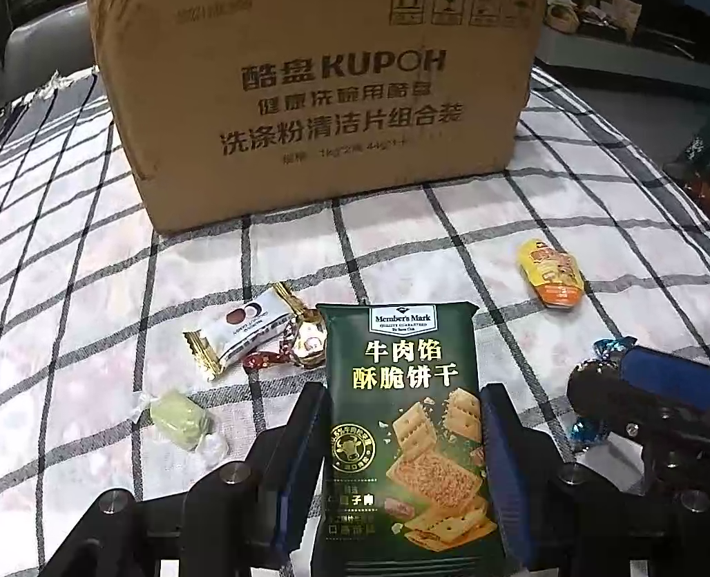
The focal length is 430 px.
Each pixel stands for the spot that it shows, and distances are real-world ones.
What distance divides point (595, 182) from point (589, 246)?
7.6 cm

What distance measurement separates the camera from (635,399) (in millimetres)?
117

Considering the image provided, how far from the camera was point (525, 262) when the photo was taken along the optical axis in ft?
0.68

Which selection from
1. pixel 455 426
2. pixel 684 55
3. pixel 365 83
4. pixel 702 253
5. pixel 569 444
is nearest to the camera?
pixel 455 426

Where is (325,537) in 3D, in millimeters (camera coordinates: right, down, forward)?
(-9, 66, 99)

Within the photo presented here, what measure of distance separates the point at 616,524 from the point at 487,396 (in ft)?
0.18

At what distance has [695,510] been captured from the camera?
5.5 cm

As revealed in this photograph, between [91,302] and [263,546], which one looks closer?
[263,546]

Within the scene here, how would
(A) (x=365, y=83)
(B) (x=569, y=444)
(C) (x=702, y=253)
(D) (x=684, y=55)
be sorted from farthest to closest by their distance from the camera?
(D) (x=684, y=55)
(C) (x=702, y=253)
(A) (x=365, y=83)
(B) (x=569, y=444)

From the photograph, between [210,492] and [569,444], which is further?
[569,444]

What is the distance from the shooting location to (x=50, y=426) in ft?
0.53

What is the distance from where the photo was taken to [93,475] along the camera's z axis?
0.491ft

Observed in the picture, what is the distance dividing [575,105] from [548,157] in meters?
0.12

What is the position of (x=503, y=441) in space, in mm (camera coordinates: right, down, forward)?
(34, 36, 89)

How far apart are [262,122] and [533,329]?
17.0cm

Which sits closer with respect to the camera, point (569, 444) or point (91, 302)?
point (569, 444)

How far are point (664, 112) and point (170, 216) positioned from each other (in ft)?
9.59

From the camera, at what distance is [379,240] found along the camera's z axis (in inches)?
9.21

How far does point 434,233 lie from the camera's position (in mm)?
238

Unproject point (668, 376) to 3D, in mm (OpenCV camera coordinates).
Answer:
(127, 37, 136)

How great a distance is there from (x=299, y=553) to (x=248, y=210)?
18.3cm

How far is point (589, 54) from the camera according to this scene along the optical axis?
5.896ft

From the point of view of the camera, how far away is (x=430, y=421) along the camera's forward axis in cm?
11.2
